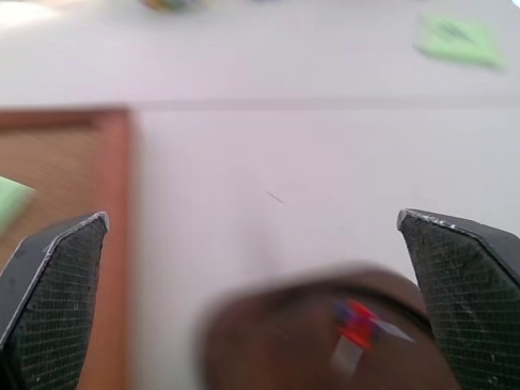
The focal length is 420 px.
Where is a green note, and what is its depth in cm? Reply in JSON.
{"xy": [445, 39], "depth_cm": 34.2}
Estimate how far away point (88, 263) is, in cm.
8.9
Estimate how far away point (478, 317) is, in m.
0.07
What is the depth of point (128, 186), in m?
0.20
